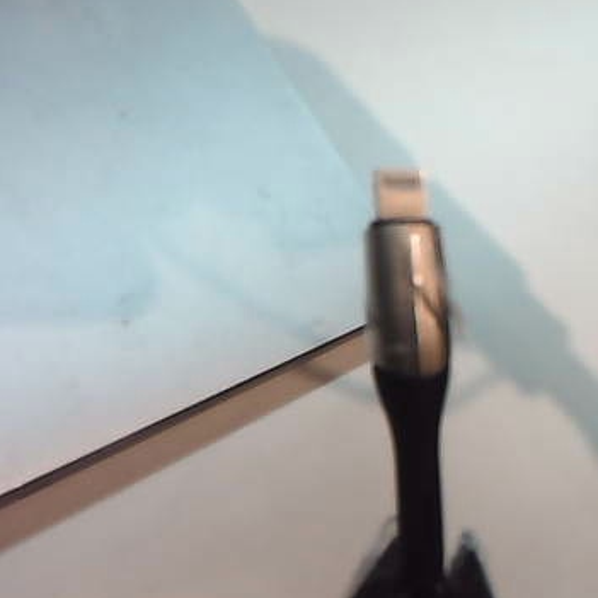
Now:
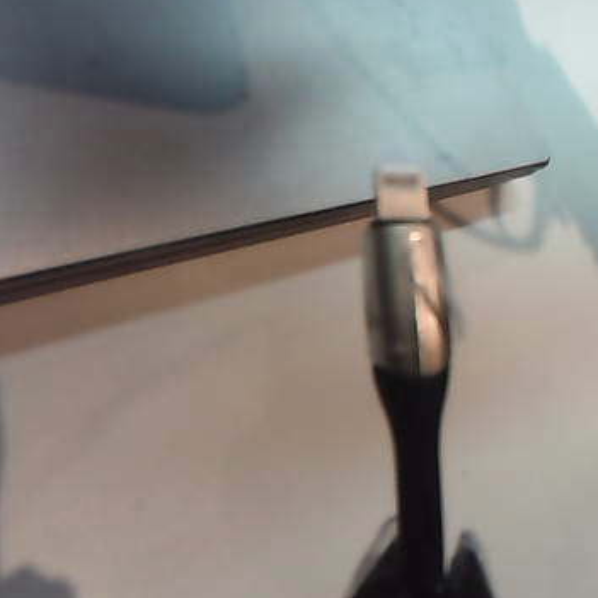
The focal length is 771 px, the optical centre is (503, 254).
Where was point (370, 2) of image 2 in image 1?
[239, 204]
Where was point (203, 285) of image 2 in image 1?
[111, 487]
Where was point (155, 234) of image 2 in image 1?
[54, 463]
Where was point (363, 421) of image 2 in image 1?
[268, 573]
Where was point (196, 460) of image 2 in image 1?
out of view
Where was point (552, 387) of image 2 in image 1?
[456, 499]
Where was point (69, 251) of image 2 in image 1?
out of view
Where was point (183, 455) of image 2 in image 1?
out of view
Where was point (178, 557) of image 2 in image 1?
out of view
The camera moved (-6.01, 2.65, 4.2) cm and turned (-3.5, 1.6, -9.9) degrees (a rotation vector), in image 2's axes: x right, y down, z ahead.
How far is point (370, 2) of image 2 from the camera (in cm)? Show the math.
In image 1: (239, 204)
Lens distortion: small
With the camera's turn undone = (239, 204) rotated by (3.5, -1.6, 9.9) degrees = (230, 109)
Shift in x = 230 - 370 = -140 px
Pixels from centre = 230 - 503 = -273 px
Depth = (focal length * move right - pixels from centre * move ahead) / shift = (771 * (-6.01) - (-273) * 4.2) / (-140) = (-4633.71 - (-1146.6)) / (-140) = -3487.11 / (-140) = 24.9 cm
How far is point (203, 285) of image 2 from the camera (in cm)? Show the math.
In image 1: (111, 487)
Lens distortion: small
With the camera's turn undone = (111, 487) rotated by (3.5, -1.6, 9.9) degrees = (59, 368)
Shift in x = 59 - 203 = -144 px
Pixels from centre = 59 - 503 = -444 px
Depth = (focal length * move right - pixels from centre * move ahead) / shift = (771 * (-6.01) - (-444) * 4.2) / (-144) = (-4633.71 - (-1864.8)) / (-144) = -2768.91 / (-144) = 19.2 cm
